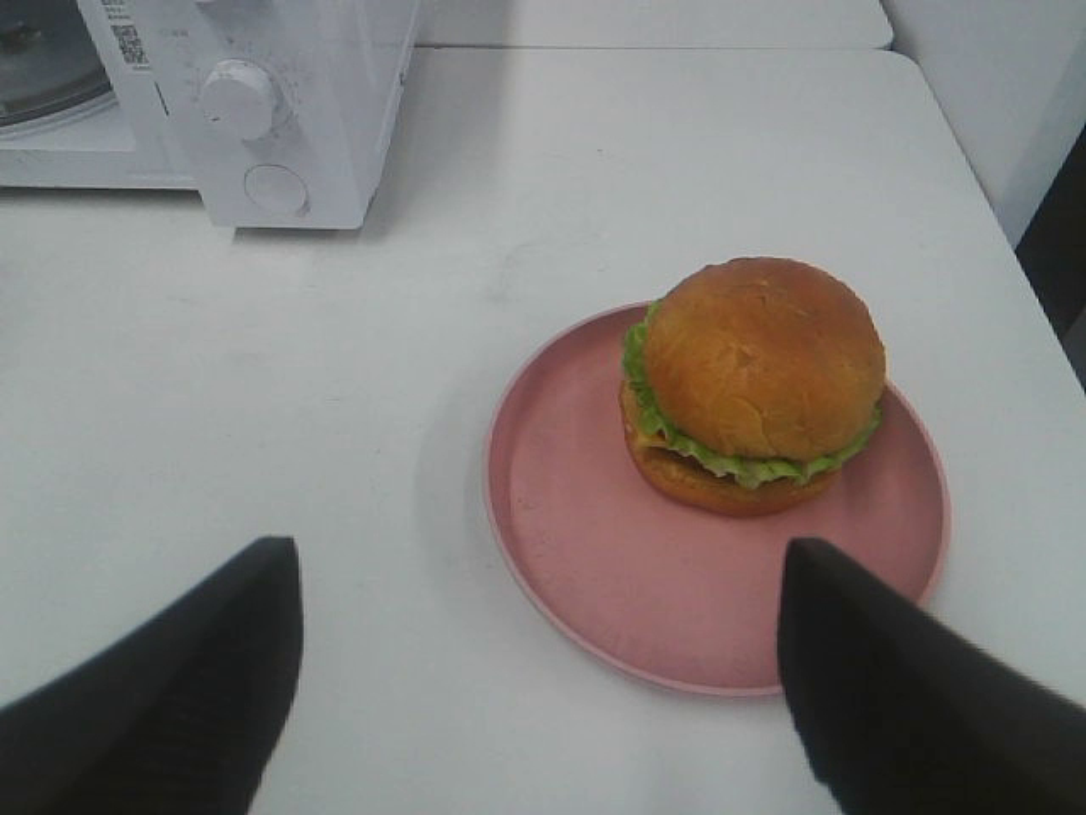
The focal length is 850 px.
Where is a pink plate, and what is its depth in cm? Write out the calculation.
Position in the image: (666, 586)
Edges: (490, 442), (930, 586)
Apparent size = sqrt((930 - 490)**2 + (586 - 442)**2) = 463 px
Actual size ~ 19.9 cm
Distance from the camera = focal length * actual size / apparent size = 850 * 19.9 / 463 = 36.5 cm
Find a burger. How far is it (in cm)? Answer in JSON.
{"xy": [755, 365], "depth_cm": 33.8}
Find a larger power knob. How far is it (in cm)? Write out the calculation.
Position in the image: (243, 102)
Edges: (229, 129), (260, 66)
Apparent size = sqrt((260 - 229)**2 + (129 - 66)**2) = 70 px
Actual size ~ 3.6 cm
Distance from the camera = focal length * actual size / apparent size = 850 * 3.6 / 70 = 43.7 cm
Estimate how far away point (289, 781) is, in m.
0.327
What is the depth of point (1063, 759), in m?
0.069
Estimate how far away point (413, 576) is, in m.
0.382
